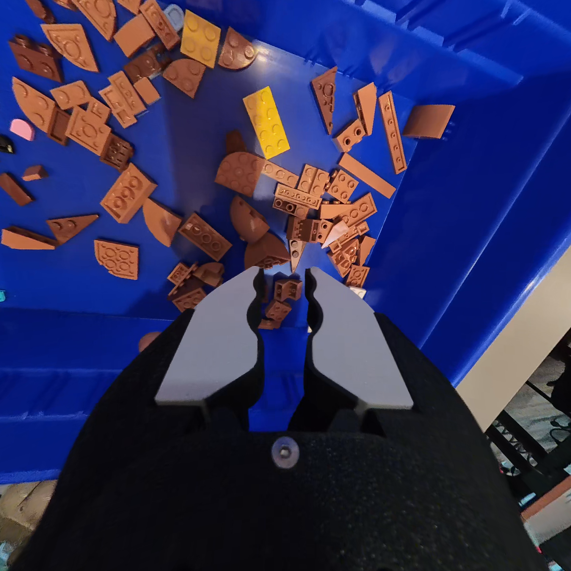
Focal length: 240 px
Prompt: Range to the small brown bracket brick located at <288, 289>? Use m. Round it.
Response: 0.20 m, roughly.

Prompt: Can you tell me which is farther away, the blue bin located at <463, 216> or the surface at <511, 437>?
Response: Looks like the surface at <511, 437>.

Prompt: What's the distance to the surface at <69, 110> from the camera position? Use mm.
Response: It's about 123 mm away.

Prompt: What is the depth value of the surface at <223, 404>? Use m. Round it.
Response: That's 0.07 m.

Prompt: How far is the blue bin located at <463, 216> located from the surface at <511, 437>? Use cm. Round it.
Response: About 253 cm apart.

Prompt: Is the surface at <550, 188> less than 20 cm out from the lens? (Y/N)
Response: Y

